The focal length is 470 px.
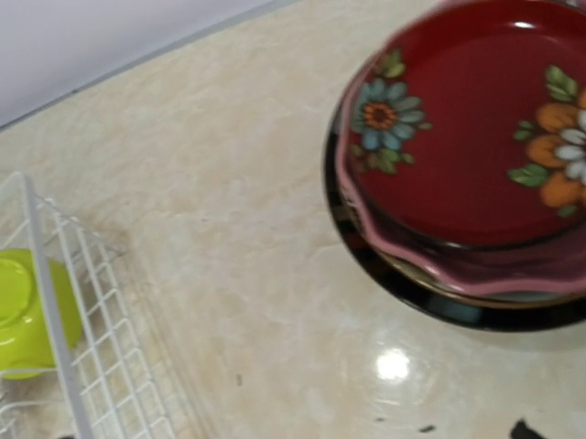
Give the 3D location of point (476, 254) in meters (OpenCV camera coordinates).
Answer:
(0.087, 0.016, 0.207)

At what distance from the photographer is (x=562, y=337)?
22.6 cm

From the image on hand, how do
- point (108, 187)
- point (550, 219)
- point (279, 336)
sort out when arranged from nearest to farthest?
1. point (550, 219)
2. point (279, 336)
3. point (108, 187)

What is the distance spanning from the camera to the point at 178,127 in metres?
0.450

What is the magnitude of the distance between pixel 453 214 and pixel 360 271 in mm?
93

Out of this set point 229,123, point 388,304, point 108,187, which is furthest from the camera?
point 108,187

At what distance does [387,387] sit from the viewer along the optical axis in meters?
0.262

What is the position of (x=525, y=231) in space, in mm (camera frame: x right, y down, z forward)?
(107, 5, 198)

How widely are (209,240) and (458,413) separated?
0.226 meters

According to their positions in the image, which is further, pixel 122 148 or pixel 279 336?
pixel 122 148

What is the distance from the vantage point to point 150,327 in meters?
0.367

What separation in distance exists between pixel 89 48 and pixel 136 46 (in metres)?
0.068

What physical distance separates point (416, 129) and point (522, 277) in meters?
0.104

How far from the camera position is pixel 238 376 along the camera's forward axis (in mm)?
312

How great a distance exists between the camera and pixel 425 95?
0.259 metres

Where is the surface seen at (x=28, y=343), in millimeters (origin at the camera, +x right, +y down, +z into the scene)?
(-197, 94, 321)

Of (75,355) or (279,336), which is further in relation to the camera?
(75,355)

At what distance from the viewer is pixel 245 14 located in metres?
0.476

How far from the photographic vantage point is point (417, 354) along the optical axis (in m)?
0.261

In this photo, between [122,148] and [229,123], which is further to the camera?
[122,148]

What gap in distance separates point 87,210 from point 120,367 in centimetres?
18.5

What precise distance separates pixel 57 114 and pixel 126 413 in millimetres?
440

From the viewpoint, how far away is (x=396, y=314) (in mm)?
277
